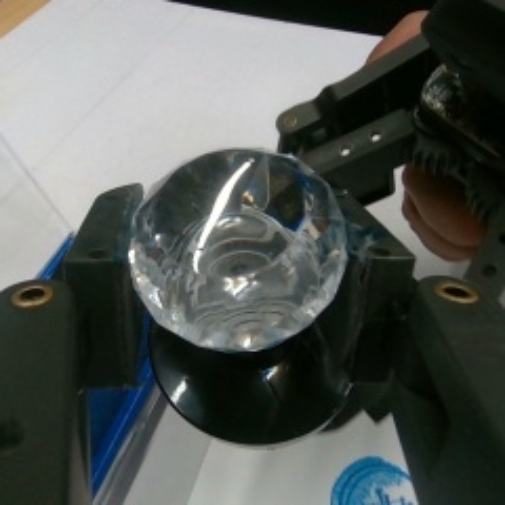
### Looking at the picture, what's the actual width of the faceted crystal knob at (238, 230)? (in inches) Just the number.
1.6

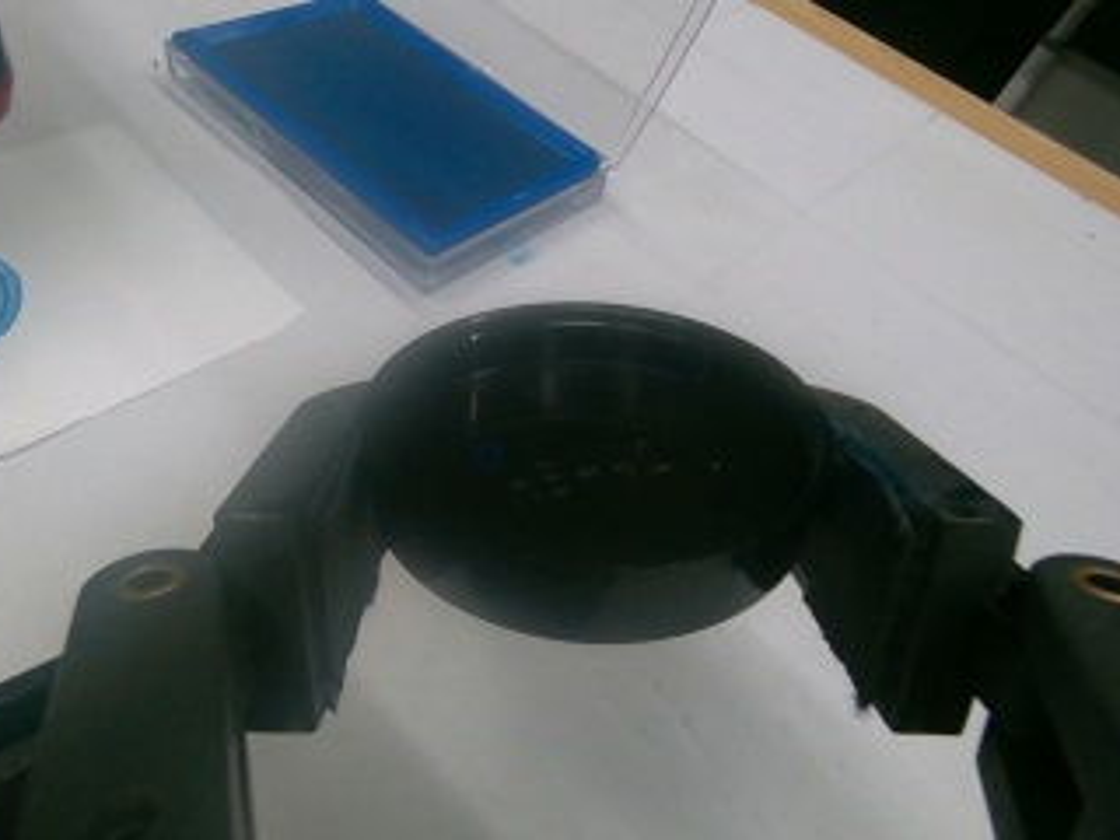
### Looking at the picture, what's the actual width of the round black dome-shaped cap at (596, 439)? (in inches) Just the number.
2.0

